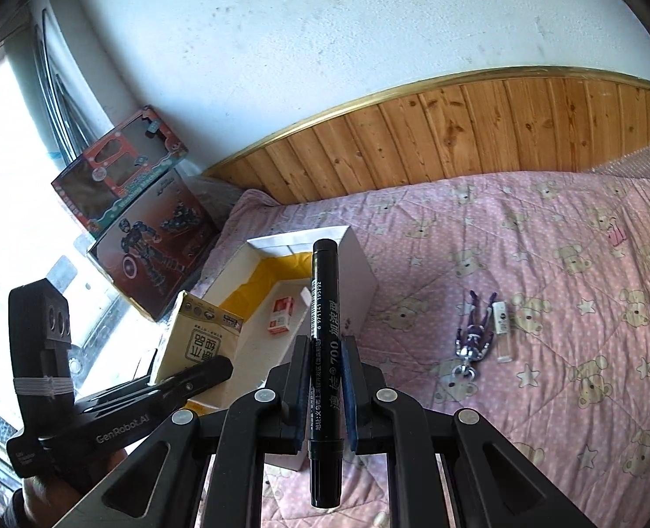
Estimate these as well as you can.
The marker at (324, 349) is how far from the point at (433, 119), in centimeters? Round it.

It's about 54 centimeters.

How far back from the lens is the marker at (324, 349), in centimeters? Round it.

The marker at (324, 349) sits about 11 centimeters away.

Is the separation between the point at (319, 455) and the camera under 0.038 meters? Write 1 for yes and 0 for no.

0

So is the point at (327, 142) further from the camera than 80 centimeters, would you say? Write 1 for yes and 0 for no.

0

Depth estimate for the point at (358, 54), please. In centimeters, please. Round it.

Depth: 43 centimeters.

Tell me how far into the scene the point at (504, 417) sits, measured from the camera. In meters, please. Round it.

Roughly 0.20 meters.

